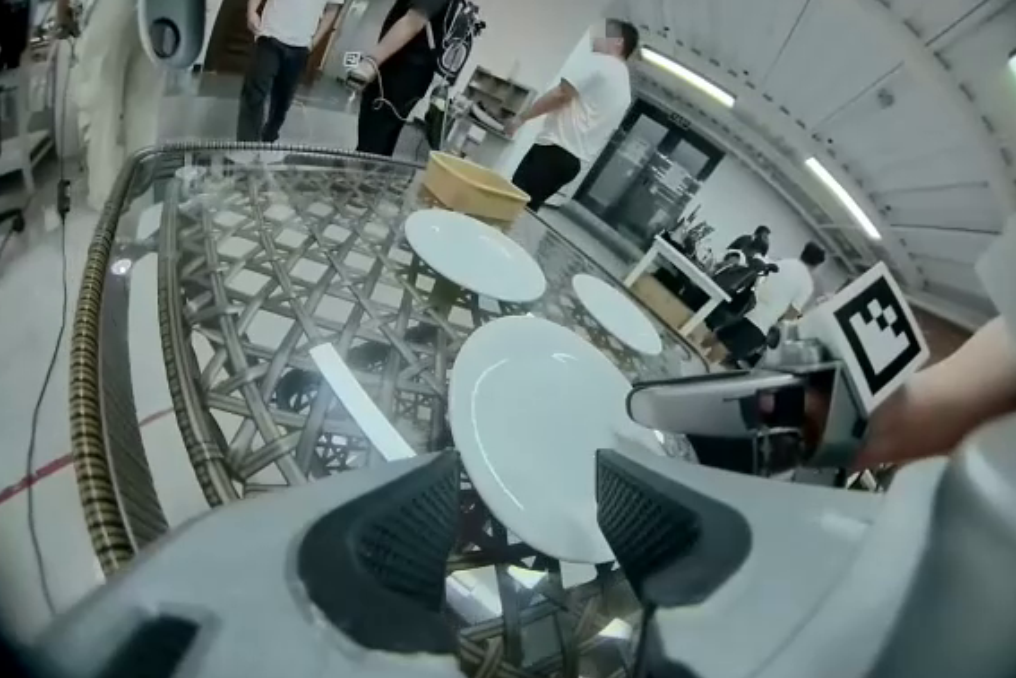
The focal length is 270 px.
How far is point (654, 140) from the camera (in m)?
4.181
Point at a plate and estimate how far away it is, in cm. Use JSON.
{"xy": [457, 244], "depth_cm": 28.4}
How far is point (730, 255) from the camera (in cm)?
253.3
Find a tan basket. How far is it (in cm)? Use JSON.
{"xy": [466, 187], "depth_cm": 33.4}
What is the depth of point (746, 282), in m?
1.703
